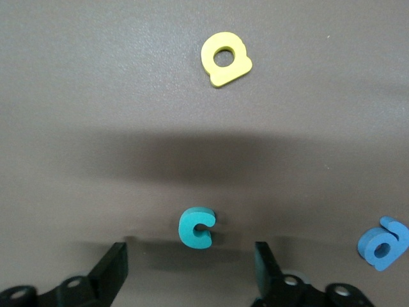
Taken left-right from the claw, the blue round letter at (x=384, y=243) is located 13 cm right.
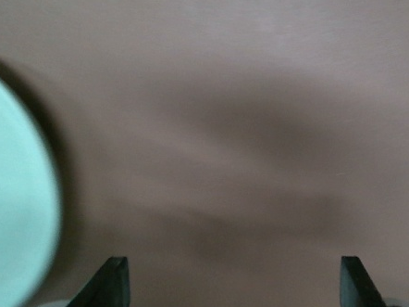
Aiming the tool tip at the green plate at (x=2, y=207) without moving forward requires 16 cm left and 0 cm up.
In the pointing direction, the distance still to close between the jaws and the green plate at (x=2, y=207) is 7 cm.
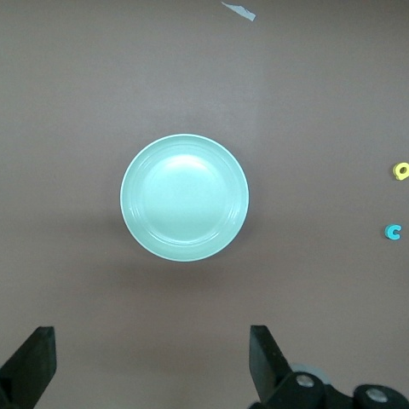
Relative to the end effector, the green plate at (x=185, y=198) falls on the right.
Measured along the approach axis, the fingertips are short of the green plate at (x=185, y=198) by 37 cm.
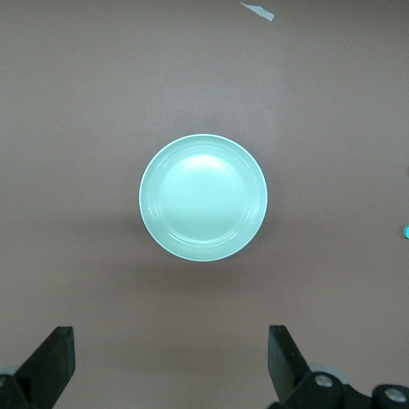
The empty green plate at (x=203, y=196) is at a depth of 53 cm.
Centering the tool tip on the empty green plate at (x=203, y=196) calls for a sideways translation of 3 cm right.
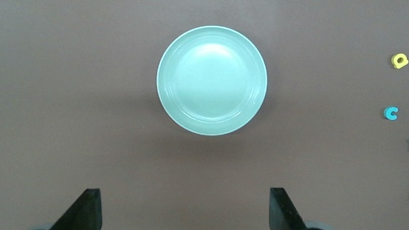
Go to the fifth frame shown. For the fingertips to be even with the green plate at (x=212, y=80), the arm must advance 37 cm.
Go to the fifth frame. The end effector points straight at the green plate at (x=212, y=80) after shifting 3 cm right and 4 cm up.
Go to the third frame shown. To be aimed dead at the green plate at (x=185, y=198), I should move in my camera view up.
